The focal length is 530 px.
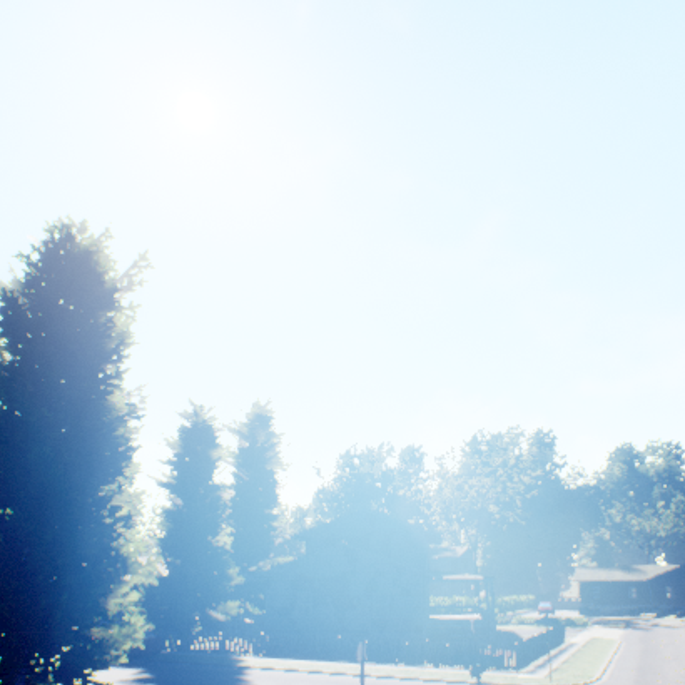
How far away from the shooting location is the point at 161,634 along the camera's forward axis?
32.8m

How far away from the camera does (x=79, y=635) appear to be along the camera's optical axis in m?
16.1

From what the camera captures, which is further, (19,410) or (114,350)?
(114,350)

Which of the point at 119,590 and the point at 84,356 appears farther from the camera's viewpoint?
the point at 84,356

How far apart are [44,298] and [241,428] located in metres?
48.1

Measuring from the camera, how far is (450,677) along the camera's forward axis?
20635 millimetres

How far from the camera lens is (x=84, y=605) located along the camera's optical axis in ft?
46.3

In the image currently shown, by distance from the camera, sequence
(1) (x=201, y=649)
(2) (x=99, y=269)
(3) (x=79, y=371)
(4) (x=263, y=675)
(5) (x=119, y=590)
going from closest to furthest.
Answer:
(5) (x=119, y=590) < (3) (x=79, y=371) < (2) (x=99, y=269) < (4) (x=263, y=675) < (1) (x=201, y=649)

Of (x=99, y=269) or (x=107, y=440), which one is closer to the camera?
(x=107, y=440)

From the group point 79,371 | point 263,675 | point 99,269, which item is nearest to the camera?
point 79,371

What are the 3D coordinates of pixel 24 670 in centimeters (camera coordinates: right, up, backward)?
(-896, -940, -1486)

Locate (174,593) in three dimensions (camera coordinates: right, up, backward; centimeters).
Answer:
(-1016, -1557, -3184)

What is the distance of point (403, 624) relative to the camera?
31.3m

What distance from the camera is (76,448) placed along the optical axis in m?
16.0

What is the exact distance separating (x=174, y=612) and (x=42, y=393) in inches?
787

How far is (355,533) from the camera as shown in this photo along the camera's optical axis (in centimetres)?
4384

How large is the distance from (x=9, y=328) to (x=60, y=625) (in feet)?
28.5

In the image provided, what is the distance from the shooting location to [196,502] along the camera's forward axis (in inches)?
1402

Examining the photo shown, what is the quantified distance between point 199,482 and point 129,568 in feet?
68.0

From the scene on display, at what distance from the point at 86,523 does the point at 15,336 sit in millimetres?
6001

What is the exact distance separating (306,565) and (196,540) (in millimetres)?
7213

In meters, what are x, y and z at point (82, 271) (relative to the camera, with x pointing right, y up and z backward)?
(-8.29, 2.05, -18.71)

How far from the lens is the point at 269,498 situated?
61.2 metres
